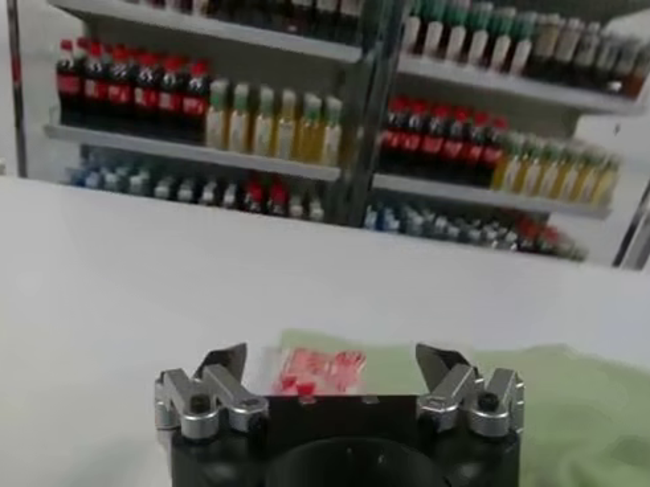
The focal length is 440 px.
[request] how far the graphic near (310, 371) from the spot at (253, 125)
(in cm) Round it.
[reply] That's roughly 117 centimeters.
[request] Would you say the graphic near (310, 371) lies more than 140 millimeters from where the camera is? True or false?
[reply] true
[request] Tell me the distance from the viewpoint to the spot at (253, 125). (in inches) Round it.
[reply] Looks like 53 inches.
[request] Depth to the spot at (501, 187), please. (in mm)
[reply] It's about 1500 millimeters away.
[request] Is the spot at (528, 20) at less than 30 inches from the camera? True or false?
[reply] false
